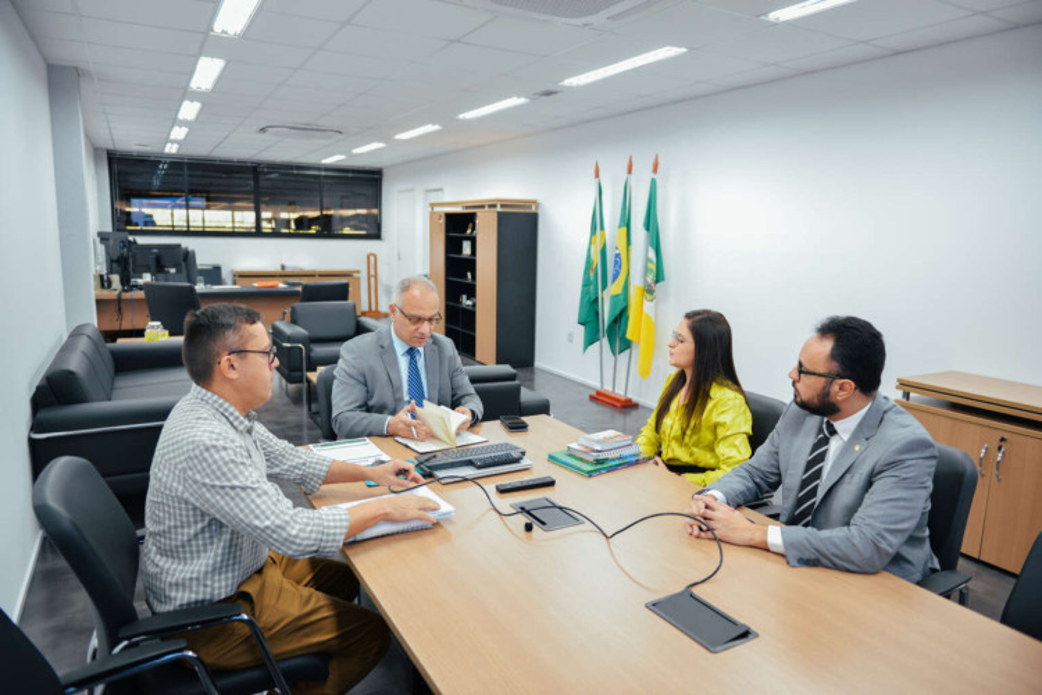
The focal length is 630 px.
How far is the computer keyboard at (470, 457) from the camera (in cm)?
227.0
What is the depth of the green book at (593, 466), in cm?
232.6
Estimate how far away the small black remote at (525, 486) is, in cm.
211.1
